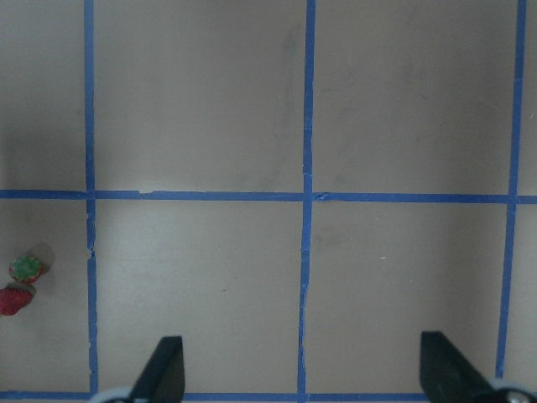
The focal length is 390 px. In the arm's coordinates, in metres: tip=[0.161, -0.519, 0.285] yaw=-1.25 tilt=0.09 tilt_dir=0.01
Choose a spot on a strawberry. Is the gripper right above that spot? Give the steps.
Strawberry: pixel (13, 298)
Spot straight below the gripper: (276, 249)
Offset right in the image: about -0.289 m
Offset up in the image: about -0.045 m
Image right, in the arm's axes = (cos(yaw), sin(yaw)) = (cos(-1.25), sin(-1.25)) = (0.315, -0.949)
Image up, in the arm's axes = (-sin(yaw), cos(yaw)) = (0.949, 0.315)
Move = offset right * image right + offset up * image up = -0.289 * (0.315, -0.949) + (-0.045) * (0.949, 0.315) = (-0.134, 0.260) m
Goal = tip + move = (0.161, -0.519) + (-0.134, 0.260) = (0.027, -0.259) m
Length of the move = sqrt((-0.134)^2 + 0.260^2) = 0.292 m
Lined up (within 0.02 m)? 0.292 >= 0.02, so no
